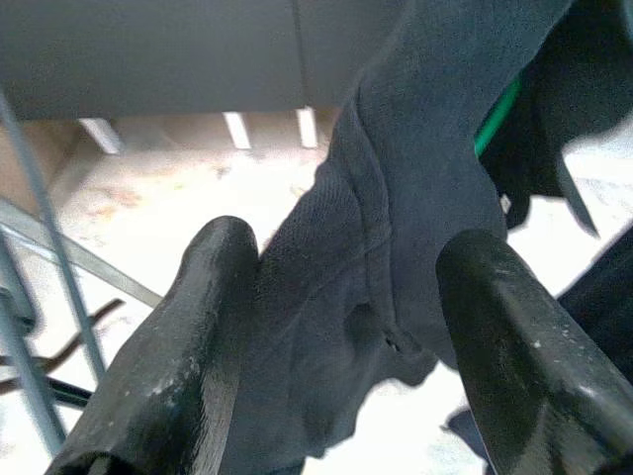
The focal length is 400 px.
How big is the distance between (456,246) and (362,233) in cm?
2.4

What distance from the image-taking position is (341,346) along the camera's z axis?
0.445ft

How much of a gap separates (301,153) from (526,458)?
1.065 metres

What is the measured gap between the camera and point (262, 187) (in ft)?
3.407

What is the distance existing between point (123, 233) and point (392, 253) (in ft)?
3.350

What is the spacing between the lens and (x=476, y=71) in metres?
0.094

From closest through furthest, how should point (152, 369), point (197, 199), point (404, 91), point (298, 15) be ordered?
point (152, 369), point (404, 91), point (298, 15), point (197, 199)

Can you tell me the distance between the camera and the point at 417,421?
0.708m

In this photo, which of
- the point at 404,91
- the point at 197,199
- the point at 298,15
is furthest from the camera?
the point at 197,199

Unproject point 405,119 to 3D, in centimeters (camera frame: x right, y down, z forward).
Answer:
(2.0, -2.8, 9.4)

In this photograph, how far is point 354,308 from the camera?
12.8cm

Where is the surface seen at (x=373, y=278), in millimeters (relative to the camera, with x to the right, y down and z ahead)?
(15, 12, 117)

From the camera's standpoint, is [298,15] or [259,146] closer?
[298,15]

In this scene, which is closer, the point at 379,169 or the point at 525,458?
the point at 525,458

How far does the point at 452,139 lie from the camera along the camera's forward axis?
0.335ft

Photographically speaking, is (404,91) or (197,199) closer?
(404,91)

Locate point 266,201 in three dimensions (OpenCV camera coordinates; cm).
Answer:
(-13.7, -9.6, 101.4)

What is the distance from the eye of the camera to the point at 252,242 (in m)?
0.099

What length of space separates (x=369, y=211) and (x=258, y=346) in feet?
0.163

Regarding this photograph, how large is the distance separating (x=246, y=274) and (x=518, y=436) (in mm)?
61

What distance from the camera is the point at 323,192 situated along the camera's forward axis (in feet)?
0.325

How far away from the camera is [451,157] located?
0.349 ft

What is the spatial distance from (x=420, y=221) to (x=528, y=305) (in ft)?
0.158
